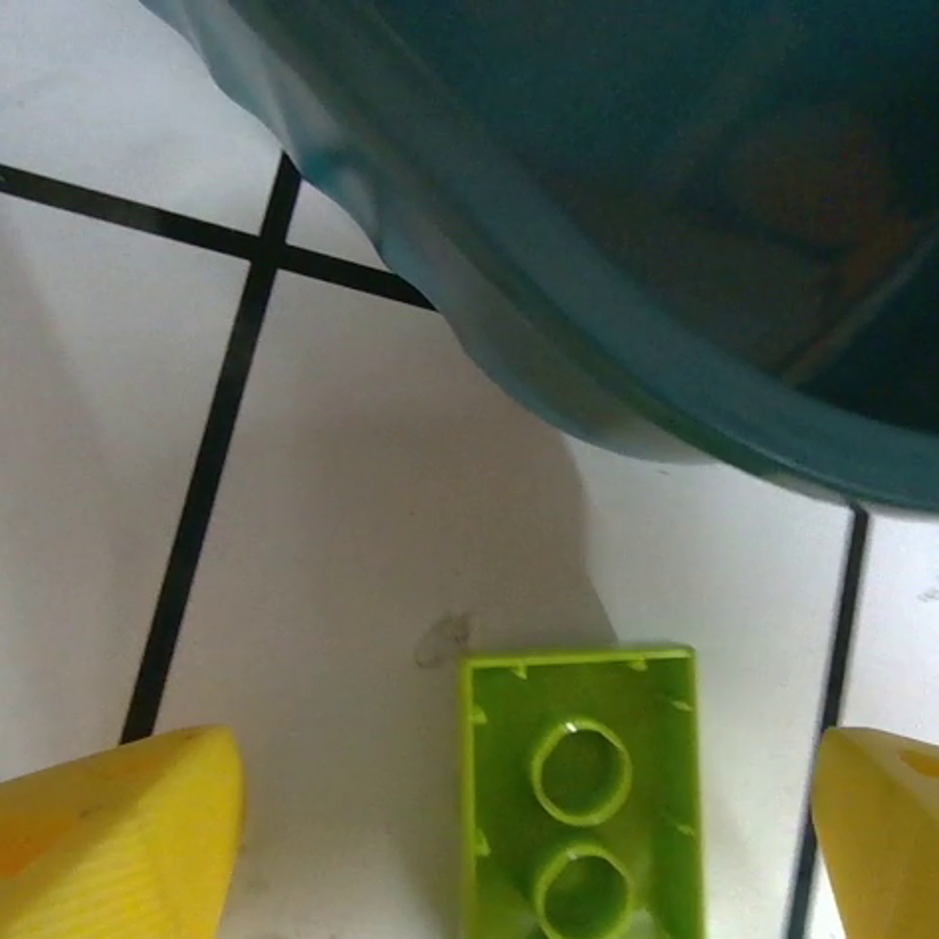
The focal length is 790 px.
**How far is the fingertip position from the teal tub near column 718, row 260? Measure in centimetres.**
8.0

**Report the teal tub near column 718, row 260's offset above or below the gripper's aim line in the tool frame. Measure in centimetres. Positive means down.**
-4.9

